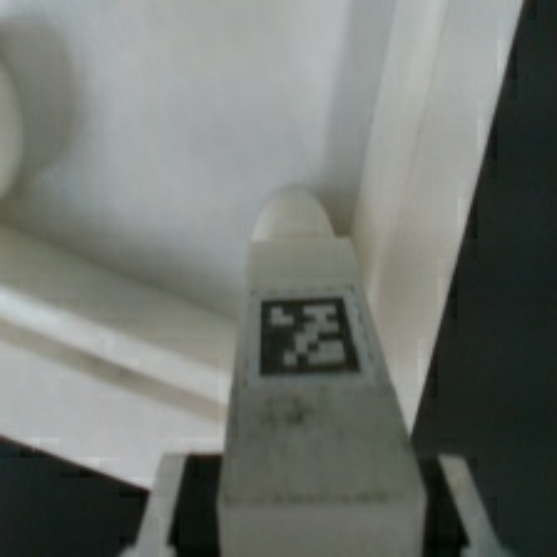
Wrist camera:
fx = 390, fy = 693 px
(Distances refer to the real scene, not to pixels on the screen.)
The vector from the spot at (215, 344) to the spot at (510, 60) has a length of 11.8 cm.
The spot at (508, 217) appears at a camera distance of 15.1 cm.
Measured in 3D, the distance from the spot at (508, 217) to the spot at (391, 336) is 6.0 cm.
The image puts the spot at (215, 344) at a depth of 13.8 cm.
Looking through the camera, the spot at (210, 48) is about 13.4 cm away.
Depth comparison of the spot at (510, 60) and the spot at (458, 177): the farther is the spot at (510, 60).
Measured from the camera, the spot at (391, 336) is 12.9 cm away.
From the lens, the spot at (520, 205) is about 15.0 cm away.
